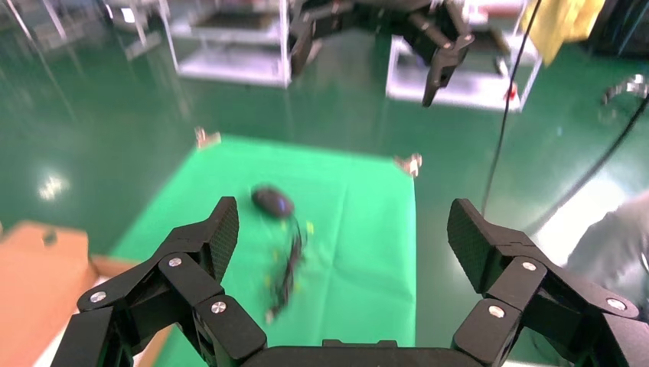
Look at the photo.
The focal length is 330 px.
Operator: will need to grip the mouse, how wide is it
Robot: approx. 4.9 centimetres
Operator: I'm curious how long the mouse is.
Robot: approx. 9.2 centimetres
